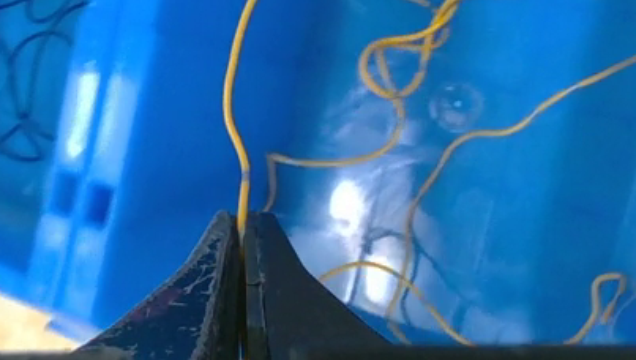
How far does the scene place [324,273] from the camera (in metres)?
0.27

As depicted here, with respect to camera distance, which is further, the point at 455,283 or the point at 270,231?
the point at 455,283

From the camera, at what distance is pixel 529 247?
24.9cm

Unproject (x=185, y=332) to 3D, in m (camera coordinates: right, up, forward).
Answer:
(-0.016, -0.018, 0.082)

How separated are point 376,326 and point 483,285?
1.70 inches

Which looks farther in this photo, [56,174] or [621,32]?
[621,32]

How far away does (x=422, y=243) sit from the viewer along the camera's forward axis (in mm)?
259

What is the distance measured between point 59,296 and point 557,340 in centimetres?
16.8

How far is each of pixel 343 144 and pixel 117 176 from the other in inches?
4.42

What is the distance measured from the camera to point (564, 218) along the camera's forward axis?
244mm

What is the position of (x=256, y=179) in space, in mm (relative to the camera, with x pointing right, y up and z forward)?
(-24, 1, 258)

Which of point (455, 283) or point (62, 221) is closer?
point (62, 221)

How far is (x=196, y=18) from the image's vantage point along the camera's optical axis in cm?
18.2

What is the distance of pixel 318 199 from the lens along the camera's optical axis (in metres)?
0.27

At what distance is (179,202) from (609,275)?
0.14m

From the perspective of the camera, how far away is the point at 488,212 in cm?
25.2

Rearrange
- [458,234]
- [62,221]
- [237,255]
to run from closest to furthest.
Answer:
[237,255] → [62,221] → [458,234]

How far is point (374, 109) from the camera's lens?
0.26m

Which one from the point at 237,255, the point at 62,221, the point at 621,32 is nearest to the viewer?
the point at 237,255

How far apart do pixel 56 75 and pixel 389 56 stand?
5.87 inches

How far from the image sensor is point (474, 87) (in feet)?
0.82

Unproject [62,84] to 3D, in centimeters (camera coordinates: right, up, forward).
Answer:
(-11.4, 4.3, 29.5)

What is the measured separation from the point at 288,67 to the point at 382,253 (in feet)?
0.26
